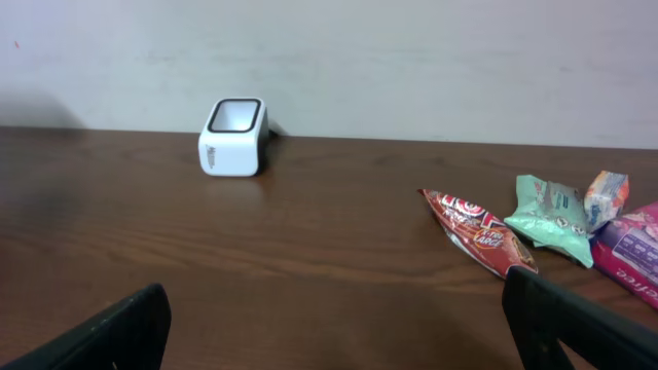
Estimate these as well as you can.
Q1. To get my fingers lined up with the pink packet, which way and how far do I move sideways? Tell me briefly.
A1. From here, 10.5 inches to the right.

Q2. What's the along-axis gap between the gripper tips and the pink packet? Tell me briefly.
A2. 7.0 inches in the pointing direction.

